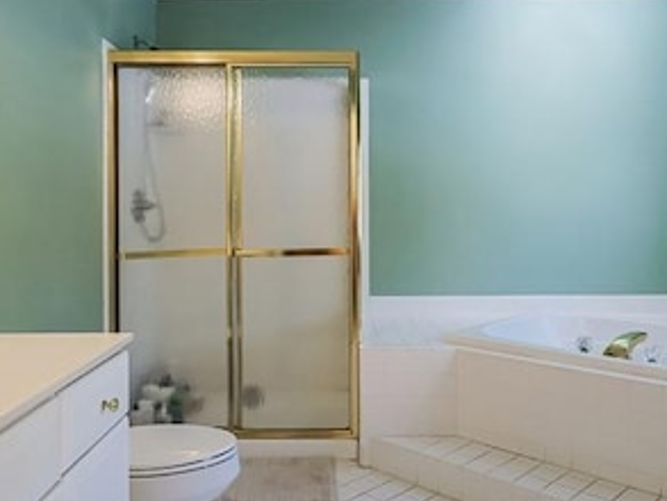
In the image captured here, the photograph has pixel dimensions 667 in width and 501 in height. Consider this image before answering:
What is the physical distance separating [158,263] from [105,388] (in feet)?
5.08

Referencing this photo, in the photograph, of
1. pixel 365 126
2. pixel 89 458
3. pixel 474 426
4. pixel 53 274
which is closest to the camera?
pixel 89 458

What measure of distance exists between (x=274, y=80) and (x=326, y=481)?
175 cm

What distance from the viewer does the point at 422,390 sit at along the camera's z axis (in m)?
2.71

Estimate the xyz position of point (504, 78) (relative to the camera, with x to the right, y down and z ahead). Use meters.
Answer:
(0.97, -0.99, 3.44)

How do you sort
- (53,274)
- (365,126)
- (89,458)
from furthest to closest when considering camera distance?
(365,126) > (53,274) > (89,458)

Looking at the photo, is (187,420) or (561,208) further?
(561,208)

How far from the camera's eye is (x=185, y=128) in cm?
275

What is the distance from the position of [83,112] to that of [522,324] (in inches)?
87.0

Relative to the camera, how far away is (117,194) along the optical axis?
2.68 meters

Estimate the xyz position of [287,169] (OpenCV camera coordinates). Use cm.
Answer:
(-21, -38, 278)

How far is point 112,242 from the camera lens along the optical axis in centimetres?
268

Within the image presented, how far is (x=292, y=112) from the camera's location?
2.76 meters

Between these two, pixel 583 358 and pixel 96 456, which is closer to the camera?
pixel 96 456

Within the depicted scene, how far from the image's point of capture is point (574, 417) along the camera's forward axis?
237cm

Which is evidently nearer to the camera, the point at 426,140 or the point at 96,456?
the point at 96,456

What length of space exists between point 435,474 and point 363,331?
68 centimetres

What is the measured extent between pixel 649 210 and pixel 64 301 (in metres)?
3.06

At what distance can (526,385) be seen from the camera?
2.49 metres

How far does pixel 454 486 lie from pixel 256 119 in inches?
69.1

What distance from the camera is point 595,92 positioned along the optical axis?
11.3 ft

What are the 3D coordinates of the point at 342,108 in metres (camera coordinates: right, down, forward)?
(0.04, -0.66, 2.75)

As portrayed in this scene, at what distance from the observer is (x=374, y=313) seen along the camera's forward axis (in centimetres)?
345
